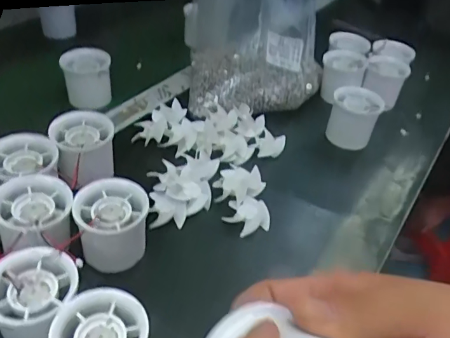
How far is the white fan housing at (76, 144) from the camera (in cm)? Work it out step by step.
Edges: (79, 110), (79, 188)
Physical span ~ 7.4 cm
Apparent span = 188 - 110 = 78 px
Focal length ~ 450 px
Depth = focal length * physical span / apparent span = 450 * 7.4 / 78 = 42.7 cm
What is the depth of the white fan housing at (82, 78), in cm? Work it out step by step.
Edges: (85, 47), (85, 109)
Physical span ~ 7.3 cm
Apparent span = 109 - 47 = 62 px
Depth = focal length * physical span / apparent span = 450 * 7.3 / 62 = 53.0 cm
